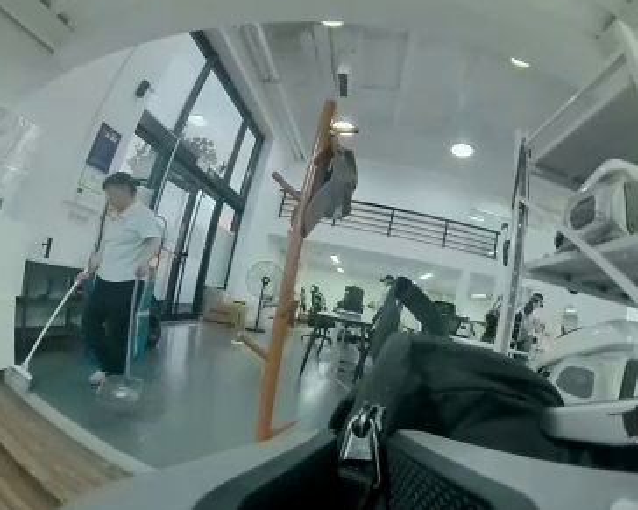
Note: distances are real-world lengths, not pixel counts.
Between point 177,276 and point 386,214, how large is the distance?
476.5 cm

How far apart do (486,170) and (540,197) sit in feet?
4.967

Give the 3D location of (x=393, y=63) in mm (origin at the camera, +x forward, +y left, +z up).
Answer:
(4318, -1218, 3518)

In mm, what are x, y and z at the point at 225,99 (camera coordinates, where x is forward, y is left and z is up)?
(4841, 1820, 3002)

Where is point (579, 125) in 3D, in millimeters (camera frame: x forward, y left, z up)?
(570, -768, 447)

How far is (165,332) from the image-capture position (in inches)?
138.82

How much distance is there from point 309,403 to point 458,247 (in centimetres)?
545.2

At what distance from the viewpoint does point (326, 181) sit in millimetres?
661

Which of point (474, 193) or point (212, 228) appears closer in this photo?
point (212, 228)

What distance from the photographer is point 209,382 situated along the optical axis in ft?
6.919

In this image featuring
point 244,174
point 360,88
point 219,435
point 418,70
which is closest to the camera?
point 219,435

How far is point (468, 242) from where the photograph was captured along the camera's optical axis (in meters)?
5.930

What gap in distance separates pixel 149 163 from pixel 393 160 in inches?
217.37

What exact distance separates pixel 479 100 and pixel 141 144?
18.491ft

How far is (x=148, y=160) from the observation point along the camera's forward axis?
3397mm

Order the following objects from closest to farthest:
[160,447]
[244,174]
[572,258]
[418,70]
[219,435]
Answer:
[572,258], [160,447], [219,435], [418,70], [244,174]

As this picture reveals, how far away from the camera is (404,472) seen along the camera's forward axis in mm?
71

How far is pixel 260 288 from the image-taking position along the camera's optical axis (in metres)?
5.284

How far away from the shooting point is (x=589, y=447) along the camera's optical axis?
89mm

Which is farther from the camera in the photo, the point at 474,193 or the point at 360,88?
the point at 474,193

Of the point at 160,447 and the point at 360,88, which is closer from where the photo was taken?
the point at 160,447

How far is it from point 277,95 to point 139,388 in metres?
5.624

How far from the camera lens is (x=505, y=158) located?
210.75 inches
